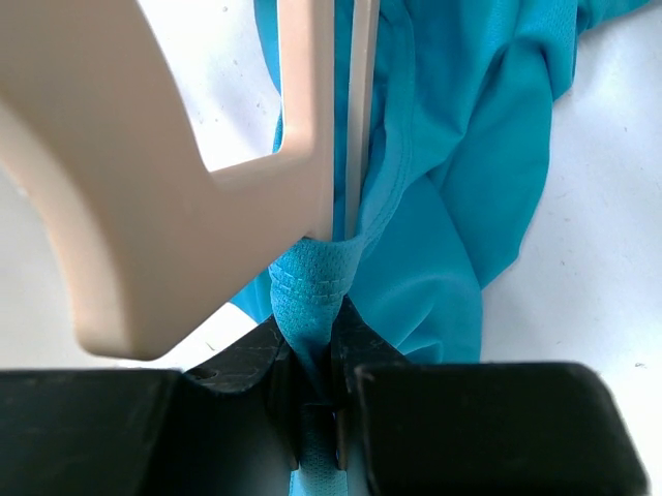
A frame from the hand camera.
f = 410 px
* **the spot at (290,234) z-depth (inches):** 3
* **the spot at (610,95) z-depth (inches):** 7
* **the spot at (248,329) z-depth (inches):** 17
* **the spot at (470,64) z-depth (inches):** 7
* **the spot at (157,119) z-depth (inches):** 2
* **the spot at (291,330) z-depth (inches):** 4
